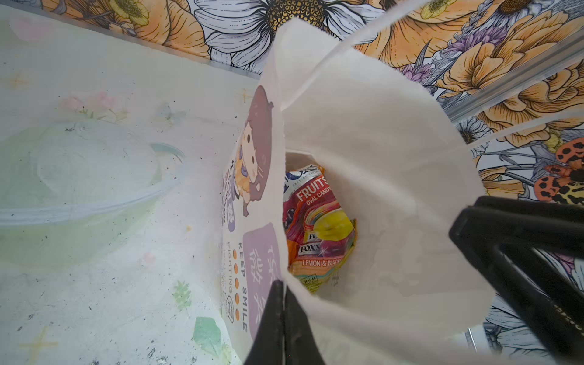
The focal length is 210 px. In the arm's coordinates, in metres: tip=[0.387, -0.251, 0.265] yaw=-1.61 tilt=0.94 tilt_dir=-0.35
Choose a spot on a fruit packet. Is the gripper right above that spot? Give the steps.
Fruit packet: pixel (321, 234)
Spot straight below the gripper: (253, 288)
Gap right in the picture: about 0.088 m
Gap up in the picture: about 0.044 m
Picture right, in the arm's axes = (cos(yaw), sin(yaw)) = (cos(-1.61), sin(-1.61)) = (-0.039, -0.999)
Picture up, in the arm's axes = (-sin(yaw), cos(yaw)) = (0.999, -0.039)
Move = gap right * picture right + gap up * picture up = 0.088 * (-0.039, -0.999) + 0.044 * (0.999, -0.039) = (0.041, -0.090) m
New position = tip + move = (0.387, -0.251) + (0.041, -0.090) = (0.428, -0.341) m
Distance to move = sqrt(0.041^2 + (-0.090)^2) = 0.099 m
Lined up (within 0.02 m)? 0.099 >= 0.02, so no
